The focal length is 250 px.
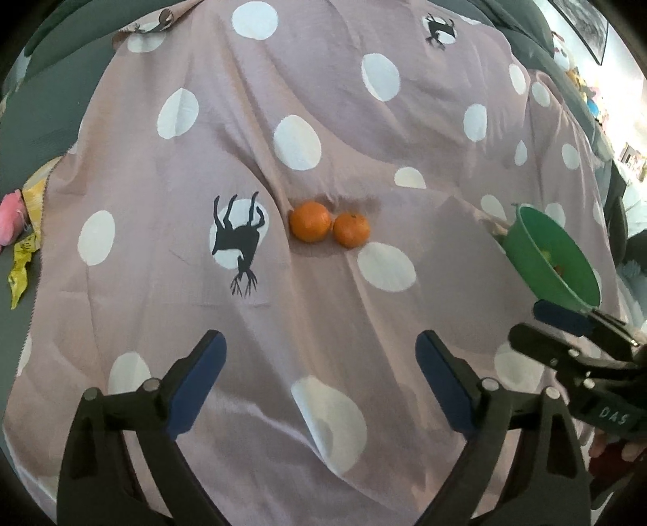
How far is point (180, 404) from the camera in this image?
6.4 centimetres

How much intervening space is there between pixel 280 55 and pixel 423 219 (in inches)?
11.69

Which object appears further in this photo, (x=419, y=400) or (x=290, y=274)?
(x=290, y=274)

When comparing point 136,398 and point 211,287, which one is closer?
point 136,398

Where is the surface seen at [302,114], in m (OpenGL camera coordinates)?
(-0.028, 0.188, -0.271)

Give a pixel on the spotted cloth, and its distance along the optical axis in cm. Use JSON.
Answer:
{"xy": [324, 304], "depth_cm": 22.7}

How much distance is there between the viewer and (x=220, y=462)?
124mm

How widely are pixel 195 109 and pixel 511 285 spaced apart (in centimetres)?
44.3

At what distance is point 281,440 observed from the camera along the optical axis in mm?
145

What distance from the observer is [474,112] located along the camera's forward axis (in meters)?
0.308

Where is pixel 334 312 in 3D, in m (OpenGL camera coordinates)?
(0.009, -0.044, -0.222)

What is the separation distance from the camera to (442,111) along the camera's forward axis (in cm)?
30.4

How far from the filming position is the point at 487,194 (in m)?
0.415

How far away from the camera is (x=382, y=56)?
244mm

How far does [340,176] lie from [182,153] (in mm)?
198

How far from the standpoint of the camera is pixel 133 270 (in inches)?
8.20

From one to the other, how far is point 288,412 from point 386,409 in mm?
71

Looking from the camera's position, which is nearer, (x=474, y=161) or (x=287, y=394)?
(x=287, y=394)
